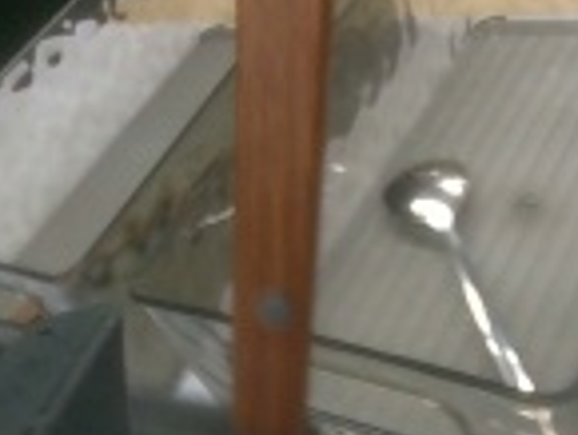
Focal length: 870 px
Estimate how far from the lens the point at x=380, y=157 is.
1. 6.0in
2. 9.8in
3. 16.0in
3
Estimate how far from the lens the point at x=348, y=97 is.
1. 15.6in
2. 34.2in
1
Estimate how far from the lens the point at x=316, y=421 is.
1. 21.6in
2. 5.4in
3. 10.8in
3
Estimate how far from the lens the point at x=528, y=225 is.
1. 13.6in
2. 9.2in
1
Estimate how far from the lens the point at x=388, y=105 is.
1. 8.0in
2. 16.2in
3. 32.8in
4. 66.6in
2
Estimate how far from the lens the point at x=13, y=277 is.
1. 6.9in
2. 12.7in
2
